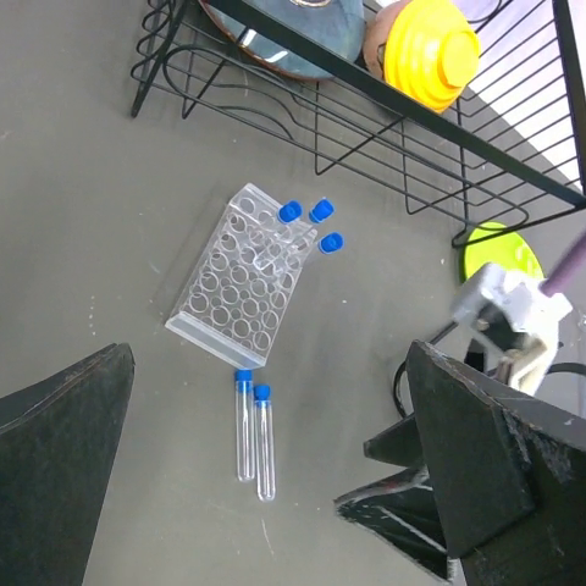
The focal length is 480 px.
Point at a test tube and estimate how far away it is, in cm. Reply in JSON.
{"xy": [263, 408], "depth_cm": 38.5}
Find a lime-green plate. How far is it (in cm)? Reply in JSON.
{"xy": [507, 250], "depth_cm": 59.2}
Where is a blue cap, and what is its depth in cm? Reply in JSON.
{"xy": [322, 210], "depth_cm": 35.6}
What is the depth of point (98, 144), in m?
0.375
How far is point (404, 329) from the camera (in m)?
0.487
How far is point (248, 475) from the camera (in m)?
0.364
